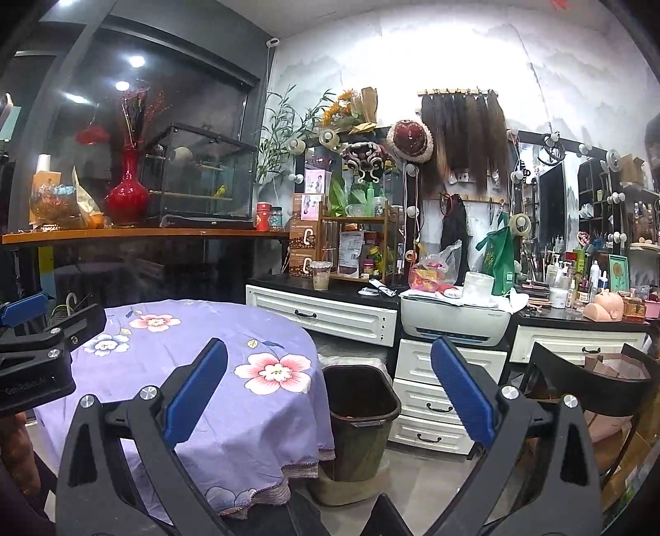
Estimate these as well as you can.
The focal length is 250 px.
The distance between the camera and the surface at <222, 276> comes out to 1.838 m.
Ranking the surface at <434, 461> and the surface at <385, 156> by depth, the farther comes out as the surface at <385, 156>.
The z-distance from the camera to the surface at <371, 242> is 1.220 m.
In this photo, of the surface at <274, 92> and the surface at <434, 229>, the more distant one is the surface at <274, 92>.
